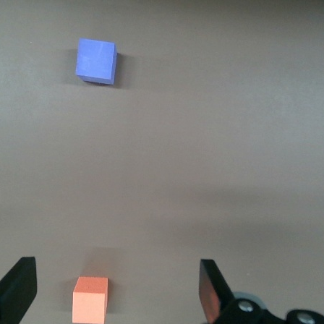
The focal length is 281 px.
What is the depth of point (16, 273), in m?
0.130
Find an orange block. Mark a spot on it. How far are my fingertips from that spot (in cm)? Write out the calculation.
Where the fingertips would meet: at (120, 265), depth ≈ 16.4 cm
Orange block: at (90, 299), depth ≈ 52.6 cm
Forward = object depth − fingertip depth = 52.6 − 16.4 = 36.2 cm
Right of the fingertips ≈ -8.2 cm
Down from the fingertips ≈ 19.8 cm
Total distance = √(forward² + right² + down²) = √(36.2² + (-8.2)² + 19.8²) = 42.1 cm
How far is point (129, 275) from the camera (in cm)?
58.1
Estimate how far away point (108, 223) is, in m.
0.565
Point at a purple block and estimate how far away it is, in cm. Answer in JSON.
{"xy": [97, 60], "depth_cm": 46.5}
